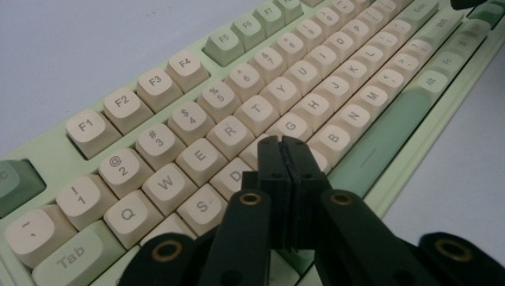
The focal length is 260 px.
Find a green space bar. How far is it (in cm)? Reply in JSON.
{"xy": [359, 169], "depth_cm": 11.9}
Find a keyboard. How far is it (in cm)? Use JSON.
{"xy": [341, 74], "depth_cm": 15.1}
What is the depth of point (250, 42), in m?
0.16
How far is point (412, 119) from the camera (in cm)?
13.7
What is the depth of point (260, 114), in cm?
13.1
